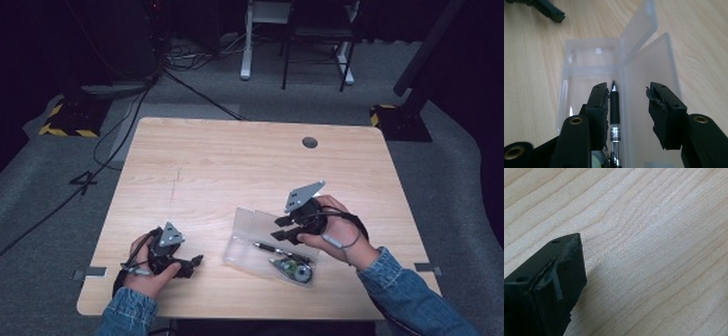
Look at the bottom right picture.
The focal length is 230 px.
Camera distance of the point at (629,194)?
Roughly 4.8 inches
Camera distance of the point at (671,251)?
Roughly 4.1 inches
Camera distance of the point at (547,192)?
Roughly 5.1 inches
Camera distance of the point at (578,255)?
Roughly 3.6 inches
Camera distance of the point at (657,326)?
Roughly 3.6 inches
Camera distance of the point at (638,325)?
Roughly 3.7 inches
